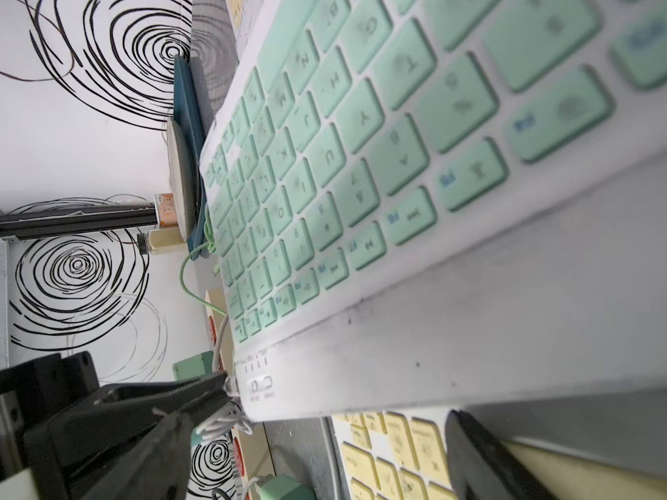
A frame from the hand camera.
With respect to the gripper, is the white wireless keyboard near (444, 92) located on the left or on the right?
The answer is right.

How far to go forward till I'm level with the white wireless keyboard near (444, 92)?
Around 1.4 cm to go.

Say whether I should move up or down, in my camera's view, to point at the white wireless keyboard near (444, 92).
Nudge it up.

